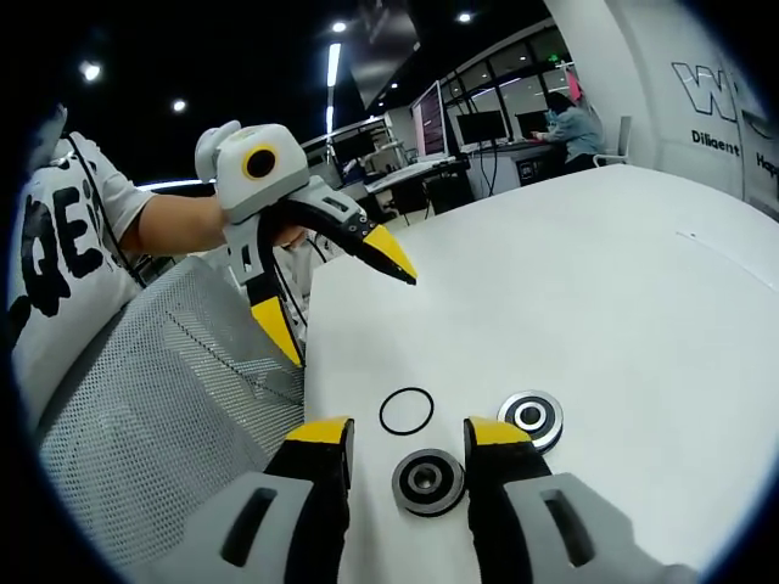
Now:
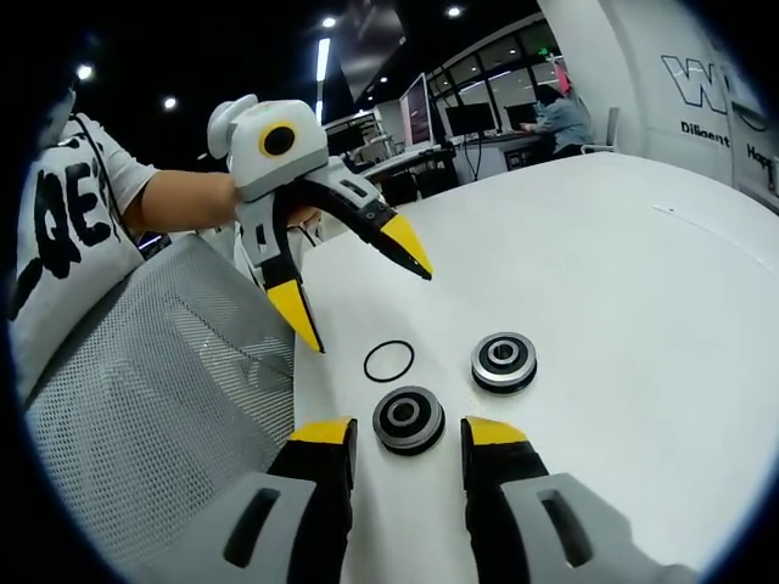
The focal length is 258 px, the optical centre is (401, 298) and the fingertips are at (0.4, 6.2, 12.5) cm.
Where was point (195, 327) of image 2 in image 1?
[195, 358]
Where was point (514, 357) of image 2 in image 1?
[541, 421]
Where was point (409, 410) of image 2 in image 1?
[431, 477]
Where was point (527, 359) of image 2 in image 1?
[555, 420]
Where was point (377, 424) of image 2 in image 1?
[397, 485]
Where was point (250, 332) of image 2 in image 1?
[252, 360]
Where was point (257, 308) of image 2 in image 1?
[252, 331]
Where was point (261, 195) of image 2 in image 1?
[247, 216]
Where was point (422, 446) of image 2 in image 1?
[443, 510]
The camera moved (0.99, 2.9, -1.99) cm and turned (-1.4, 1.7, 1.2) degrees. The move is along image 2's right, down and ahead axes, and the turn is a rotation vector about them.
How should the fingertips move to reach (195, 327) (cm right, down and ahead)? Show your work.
Same point in image 1: (195, 358)
Lens distortion: too large to triangulate
Depth by eye ≈ 18.5 cm
Right of the camera ≈ -19.6 cm
Down from the camera ≈ 2.8 cm
Offset = (right, down, depth) − fingertips = (-19.6, 2.8, 18.5) − (0.4, 6.2, 12.5) = (-20.0, -3.4, 6.0) cm
Between the fingers? no
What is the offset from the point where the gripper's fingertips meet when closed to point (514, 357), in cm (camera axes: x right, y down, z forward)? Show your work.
Same point in image 1: (541, 421)
Lens distortion: too large to triangulate
Depth by eye ≈ 14.0 cm
Right of the camera ≈ 6.7 cm
Down from the camera ≈ 3.5 cm
Offset = (right, down, depth) − fingertips = (6.7, 3.5, 14.0) − (0.4, 6.2, 12.5) = (6.3, -2.7, 1.5) cm
Between the fingers? no
